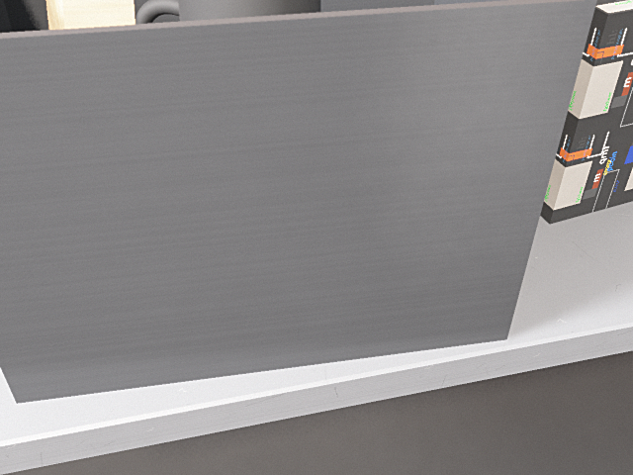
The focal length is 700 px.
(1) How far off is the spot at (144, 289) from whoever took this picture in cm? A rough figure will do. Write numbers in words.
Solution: thirty-seven centimetres
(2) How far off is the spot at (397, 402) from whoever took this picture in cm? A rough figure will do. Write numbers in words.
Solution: one hundred twenty-nine centimetres
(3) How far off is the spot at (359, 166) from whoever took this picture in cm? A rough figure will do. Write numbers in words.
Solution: thirty-four centimetres
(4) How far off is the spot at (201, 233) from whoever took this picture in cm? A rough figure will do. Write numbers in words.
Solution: thirty-five centimetres
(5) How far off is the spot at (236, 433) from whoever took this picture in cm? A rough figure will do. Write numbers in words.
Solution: one hundred twenty-four centimetres
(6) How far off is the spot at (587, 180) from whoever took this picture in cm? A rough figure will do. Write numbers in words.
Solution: fifty-two centimetres
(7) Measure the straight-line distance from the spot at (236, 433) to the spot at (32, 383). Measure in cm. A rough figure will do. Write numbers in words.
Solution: eighty-eight centimetres
